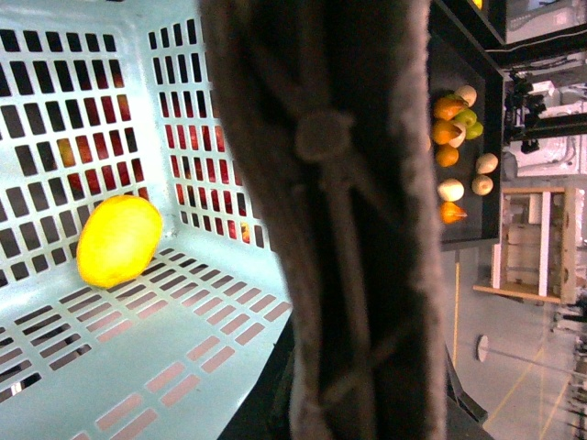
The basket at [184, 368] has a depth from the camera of 22.8 cm.
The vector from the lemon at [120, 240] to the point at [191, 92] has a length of 13.1 cm.
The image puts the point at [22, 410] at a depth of 20.2 cm.
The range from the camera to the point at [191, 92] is 29.4 cm.
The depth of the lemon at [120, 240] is 28.7 cm.
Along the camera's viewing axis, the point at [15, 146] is 25.2 cm out.
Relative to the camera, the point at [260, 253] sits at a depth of 31.3 cm.
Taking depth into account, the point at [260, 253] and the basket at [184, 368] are 11.4 cm apart.
